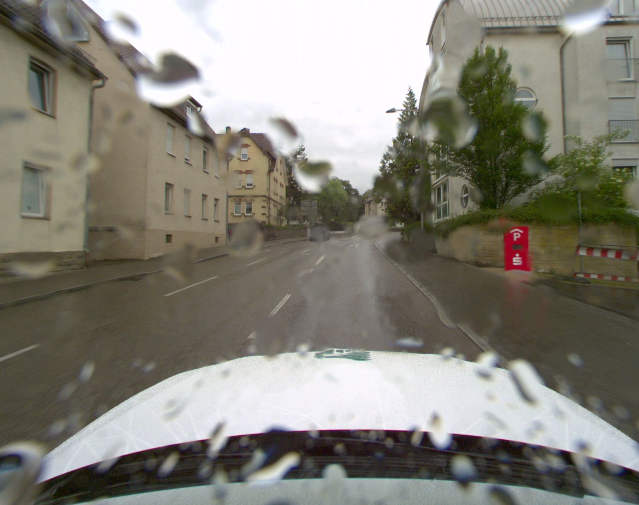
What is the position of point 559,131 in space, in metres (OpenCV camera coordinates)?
(11.36, -5.64, 15.17)

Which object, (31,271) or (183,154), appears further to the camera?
(183,154)

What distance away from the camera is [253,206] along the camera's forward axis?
37.8 m

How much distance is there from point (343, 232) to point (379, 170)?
38943 millimetres

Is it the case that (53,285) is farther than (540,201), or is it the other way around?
(540,201)

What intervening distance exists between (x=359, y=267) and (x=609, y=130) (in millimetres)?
12813

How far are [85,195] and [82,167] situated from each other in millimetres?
948

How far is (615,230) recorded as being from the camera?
1074cm

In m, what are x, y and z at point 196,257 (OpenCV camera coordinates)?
(-5.85, 0.19, 16.94)

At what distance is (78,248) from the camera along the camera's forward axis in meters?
12.0

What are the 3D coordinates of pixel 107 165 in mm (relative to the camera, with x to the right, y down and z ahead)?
(-9506, -3899, 15735)

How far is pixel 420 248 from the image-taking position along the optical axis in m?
20.5

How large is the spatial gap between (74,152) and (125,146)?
4316mm

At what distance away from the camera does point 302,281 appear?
31.8 feet

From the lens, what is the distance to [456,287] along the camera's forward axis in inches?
307

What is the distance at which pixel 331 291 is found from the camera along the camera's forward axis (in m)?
8.20

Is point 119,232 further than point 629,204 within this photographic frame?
Yes

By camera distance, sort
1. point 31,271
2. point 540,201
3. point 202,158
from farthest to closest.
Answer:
point 202,158, point 540,201, point 31,271

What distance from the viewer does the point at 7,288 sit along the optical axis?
8.63 m

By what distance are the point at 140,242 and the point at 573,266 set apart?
55.4 ft

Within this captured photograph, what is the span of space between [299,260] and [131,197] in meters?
8.05

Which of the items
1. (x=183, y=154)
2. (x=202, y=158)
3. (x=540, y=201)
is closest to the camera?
(x=540, y=201)

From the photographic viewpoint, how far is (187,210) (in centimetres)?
1985
